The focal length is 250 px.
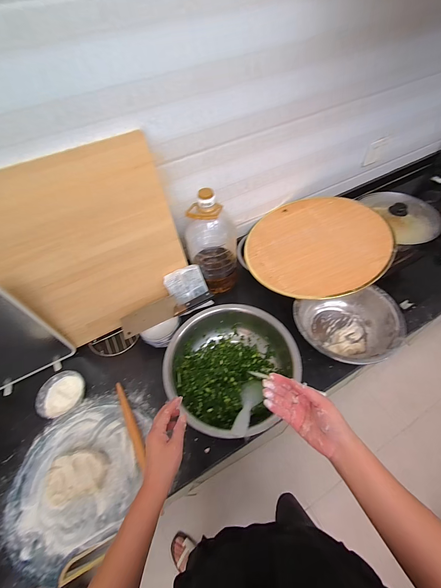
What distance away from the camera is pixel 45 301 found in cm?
68.2

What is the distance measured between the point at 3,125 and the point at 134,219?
1.015ft

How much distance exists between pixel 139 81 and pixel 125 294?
0.55m

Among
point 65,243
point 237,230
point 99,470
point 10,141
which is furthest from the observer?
point 237,230

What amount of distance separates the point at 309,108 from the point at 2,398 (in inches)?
49.64

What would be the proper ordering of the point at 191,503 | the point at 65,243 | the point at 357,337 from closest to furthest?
the point at 65,243 < the point at 357,337 < the point at 191,503

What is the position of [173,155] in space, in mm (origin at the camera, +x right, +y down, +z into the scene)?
(-122, -360, 657)

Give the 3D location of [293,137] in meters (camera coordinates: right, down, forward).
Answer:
(0.236, -0.506, 0.817)

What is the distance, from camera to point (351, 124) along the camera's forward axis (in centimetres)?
88.8

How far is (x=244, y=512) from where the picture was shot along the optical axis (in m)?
1.11

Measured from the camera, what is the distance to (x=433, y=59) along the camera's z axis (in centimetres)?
111.9

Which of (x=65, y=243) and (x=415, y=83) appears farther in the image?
(x=415, y=83)

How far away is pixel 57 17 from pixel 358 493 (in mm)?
866

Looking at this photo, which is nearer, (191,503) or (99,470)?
(99,470)

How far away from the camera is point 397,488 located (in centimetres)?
32.7

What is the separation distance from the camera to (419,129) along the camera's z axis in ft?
4.07

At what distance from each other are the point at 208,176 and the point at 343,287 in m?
0.51

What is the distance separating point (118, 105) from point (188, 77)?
17.5cm

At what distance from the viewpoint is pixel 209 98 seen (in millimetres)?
622

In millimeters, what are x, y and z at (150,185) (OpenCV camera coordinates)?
(-187, -289, 674)

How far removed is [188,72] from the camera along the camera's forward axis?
1.868ft

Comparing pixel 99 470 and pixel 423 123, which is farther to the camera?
pixel 423 123

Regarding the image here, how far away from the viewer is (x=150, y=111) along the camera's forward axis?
57.6 cm
